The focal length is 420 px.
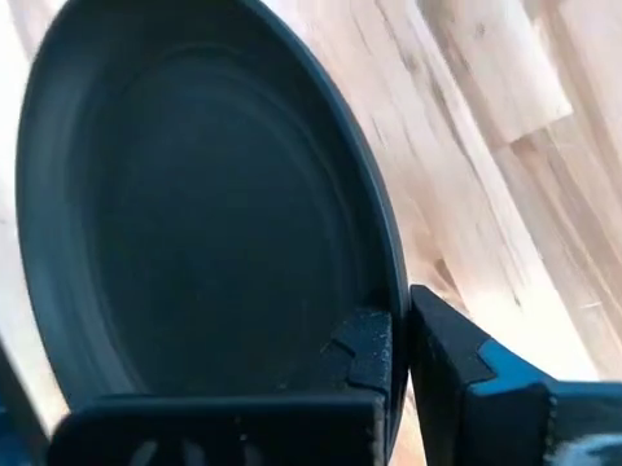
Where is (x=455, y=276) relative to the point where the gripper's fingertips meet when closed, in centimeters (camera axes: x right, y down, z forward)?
(5.2, 0.4, 10.5)

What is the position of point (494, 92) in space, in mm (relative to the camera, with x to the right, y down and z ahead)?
(91, -70, 200)

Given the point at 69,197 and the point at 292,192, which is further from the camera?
the point at 69,197

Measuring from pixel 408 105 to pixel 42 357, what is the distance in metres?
0.272

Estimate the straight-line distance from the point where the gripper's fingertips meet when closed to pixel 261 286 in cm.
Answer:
5.8

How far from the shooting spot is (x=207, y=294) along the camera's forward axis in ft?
0.541

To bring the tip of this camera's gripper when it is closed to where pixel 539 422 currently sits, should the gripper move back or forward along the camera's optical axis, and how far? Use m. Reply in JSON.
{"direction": "back", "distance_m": 0.068}

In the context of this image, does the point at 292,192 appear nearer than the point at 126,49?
Yes

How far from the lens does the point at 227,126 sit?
14.7 cm

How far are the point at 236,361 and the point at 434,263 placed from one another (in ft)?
0.367

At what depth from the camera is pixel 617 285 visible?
191 mm

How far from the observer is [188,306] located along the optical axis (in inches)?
6.74

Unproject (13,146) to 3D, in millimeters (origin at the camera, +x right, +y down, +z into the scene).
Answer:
(-178, -52, 275)

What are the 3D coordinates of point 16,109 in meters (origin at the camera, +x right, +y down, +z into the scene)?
(-0.175, -0.074, 0.271)

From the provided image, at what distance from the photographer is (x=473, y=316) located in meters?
0.211

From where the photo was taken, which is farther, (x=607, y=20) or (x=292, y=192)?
(x=607, y=20)

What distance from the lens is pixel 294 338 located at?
0.468ft

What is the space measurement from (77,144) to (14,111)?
119 mm

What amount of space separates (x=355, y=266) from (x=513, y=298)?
123 mm

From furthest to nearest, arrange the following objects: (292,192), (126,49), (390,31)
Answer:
(390,31), (126,49), (292,192)

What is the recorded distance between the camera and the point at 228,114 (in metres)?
0.146

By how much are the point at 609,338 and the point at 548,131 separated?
0.108 m

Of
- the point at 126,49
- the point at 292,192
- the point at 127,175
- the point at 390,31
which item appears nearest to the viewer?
the point at 292,192

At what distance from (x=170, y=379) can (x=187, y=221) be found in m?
0.067

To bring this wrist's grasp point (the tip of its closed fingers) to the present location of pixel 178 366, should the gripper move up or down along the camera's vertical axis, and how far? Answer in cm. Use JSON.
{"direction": "down", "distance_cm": 3.6}

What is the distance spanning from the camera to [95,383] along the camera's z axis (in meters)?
0.194

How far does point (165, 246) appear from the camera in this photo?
175mm
